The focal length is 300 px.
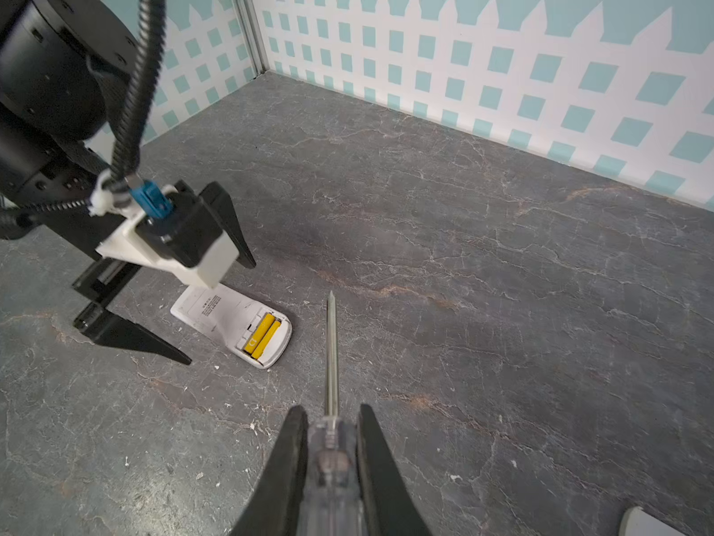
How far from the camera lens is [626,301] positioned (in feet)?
1.053

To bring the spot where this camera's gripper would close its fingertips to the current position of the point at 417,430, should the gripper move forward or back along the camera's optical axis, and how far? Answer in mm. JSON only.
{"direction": "forward", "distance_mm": 173}

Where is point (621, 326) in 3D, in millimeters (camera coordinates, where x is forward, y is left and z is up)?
(308, -248, -51)

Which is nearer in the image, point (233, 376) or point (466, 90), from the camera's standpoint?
point (233, 376)

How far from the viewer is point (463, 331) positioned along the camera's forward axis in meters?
0.314

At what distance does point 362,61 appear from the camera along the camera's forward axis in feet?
1.911

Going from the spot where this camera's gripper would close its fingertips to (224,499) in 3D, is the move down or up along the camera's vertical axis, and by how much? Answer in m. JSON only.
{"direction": "down", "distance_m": 0.132}

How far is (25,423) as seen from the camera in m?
0.289

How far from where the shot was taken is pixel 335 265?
0.370 m

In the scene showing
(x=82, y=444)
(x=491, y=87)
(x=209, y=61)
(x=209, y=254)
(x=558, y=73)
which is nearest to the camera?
(x=209, y=254)

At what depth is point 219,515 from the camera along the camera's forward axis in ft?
0.794

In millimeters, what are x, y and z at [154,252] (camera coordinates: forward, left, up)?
(162, 116, 9)

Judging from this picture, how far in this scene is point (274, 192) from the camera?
45.7 cm

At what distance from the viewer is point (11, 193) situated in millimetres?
169

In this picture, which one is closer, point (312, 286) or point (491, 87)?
point (312, 286)

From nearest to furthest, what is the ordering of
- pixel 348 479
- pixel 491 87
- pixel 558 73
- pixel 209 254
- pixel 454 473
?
1. pixel 348 479
2. pixel 209 254
3. pixel 454 473
4. pixel 558 73
5. pixel 491 87

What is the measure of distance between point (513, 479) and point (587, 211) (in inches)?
11.90

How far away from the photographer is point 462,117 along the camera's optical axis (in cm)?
52.8

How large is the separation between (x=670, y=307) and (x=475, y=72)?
0.374 m

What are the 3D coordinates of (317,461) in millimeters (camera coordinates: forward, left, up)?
(72, 10, -42)

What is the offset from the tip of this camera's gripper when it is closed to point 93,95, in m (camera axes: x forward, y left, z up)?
(0.060, 0.142, 0.139)

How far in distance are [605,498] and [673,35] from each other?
0.421 meters

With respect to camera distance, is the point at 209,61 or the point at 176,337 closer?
the point at 176,337

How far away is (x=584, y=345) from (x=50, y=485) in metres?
0.504

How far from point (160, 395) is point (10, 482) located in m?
0.142

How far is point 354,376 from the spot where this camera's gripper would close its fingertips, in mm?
208
